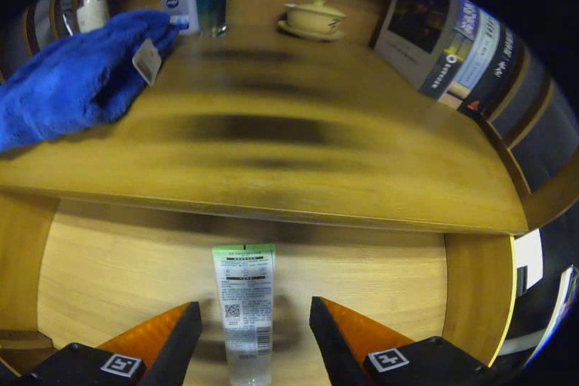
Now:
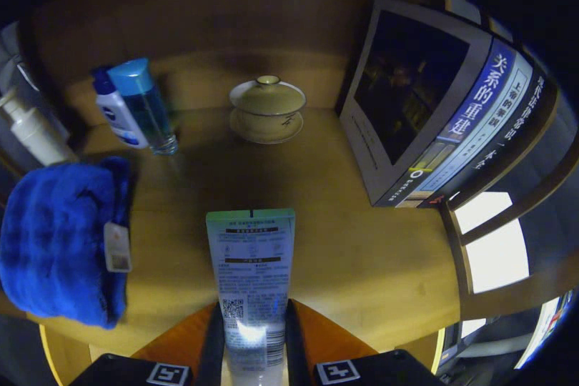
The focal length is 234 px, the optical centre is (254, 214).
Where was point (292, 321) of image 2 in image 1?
on the gripper
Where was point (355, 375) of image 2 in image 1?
on the gripper
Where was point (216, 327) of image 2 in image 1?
on the gripper
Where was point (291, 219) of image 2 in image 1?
moved
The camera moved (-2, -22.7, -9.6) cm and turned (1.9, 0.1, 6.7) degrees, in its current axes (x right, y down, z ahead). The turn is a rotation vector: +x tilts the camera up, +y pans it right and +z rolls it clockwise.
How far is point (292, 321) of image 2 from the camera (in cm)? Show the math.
In image 1: it moves with the camera, so can't triangulate
Depth ≈ 11.9 cm
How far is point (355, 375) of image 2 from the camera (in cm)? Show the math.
In image 1: it moves with the camera, so can't triangulate
Depth ≈ 5.4 cm
